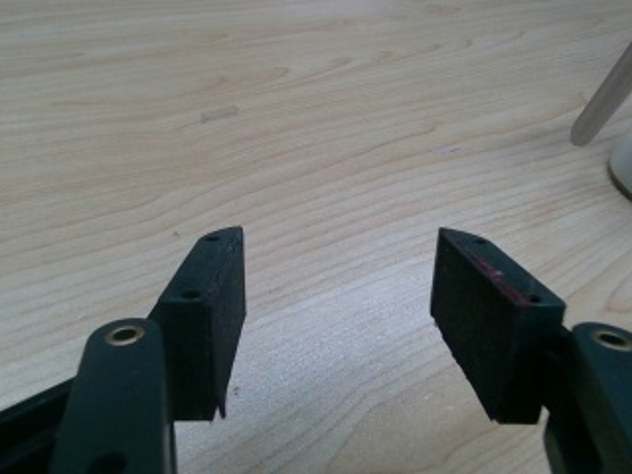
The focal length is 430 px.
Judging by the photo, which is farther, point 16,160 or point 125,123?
point 125,123

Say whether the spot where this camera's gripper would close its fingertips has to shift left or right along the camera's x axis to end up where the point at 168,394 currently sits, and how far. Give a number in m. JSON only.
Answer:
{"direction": "left", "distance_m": 0.026}

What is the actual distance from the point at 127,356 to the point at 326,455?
3.21 inches

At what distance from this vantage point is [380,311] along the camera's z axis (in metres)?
0.159

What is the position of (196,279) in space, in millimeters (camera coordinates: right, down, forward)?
(-22, 8, 78)

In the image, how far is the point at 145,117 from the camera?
0.227m

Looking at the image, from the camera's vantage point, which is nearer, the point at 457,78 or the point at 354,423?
the point at 354,423

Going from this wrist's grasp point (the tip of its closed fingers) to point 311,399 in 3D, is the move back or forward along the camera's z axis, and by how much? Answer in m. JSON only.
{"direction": "forward", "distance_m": 0.019}

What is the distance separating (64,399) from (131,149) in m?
0.168

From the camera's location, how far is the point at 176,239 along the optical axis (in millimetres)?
170

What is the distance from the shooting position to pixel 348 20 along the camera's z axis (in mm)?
352

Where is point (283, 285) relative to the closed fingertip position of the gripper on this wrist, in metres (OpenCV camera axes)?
(-0.017, 0.011, 0.048)

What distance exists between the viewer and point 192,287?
0.245 feet

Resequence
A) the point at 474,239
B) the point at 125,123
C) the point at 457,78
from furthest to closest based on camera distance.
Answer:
the point at 457,78 > the point at 125,123 > the point at 474,239

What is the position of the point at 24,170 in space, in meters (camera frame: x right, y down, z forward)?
(-0.132, -0.030, 0.187)

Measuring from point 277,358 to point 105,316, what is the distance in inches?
2.38

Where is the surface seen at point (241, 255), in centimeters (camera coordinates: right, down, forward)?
(-1.8, 0.4, 10.2)

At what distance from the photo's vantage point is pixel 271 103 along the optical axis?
0.821 feet

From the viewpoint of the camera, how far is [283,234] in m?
0.179

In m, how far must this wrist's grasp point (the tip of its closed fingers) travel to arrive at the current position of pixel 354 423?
0.051

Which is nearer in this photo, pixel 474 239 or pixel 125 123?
pixel 474 239

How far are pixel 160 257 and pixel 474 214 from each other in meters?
0.140

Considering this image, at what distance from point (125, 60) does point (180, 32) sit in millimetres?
56

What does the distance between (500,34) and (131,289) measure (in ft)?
1.198

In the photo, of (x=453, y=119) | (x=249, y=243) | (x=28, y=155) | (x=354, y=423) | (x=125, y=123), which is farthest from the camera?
(x=453, y=119)

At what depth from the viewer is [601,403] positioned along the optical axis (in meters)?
0.055

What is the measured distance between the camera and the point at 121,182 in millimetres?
189
